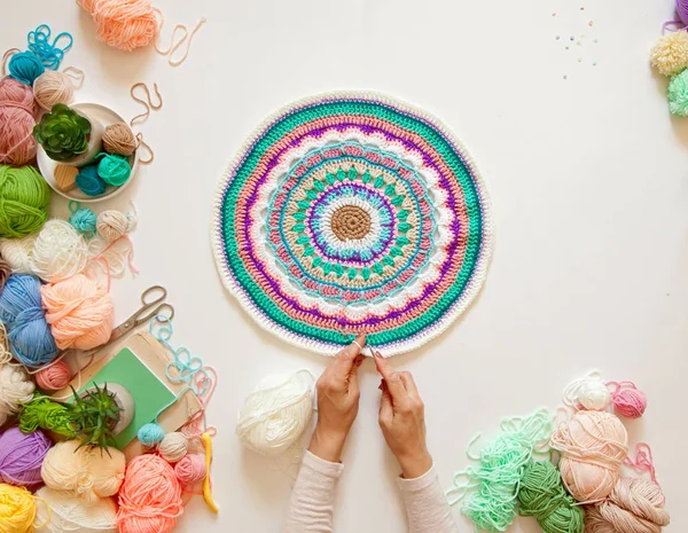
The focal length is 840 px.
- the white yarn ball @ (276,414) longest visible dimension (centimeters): 16
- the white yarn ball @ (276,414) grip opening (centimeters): 10
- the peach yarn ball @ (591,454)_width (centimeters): 12
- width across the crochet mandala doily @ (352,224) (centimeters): 47
